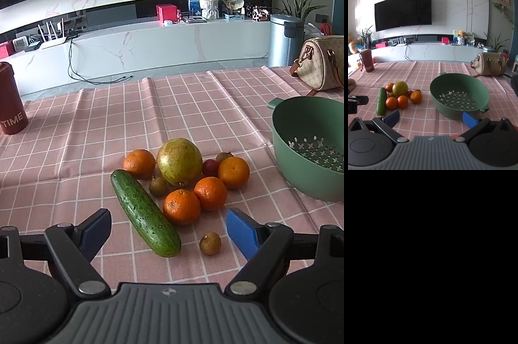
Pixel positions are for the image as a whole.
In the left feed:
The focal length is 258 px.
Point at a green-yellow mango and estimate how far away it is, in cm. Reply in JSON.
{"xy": [179, 160], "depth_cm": 32.5}
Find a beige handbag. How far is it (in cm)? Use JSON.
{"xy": [328, 63], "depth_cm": 50.7}
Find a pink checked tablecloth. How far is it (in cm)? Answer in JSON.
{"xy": [84, 142], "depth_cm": 45.9}
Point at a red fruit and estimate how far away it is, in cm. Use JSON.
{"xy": [210, 167], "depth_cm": 35.2}
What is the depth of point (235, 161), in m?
0.337
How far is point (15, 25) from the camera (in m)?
1.545
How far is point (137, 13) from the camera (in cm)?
176.1
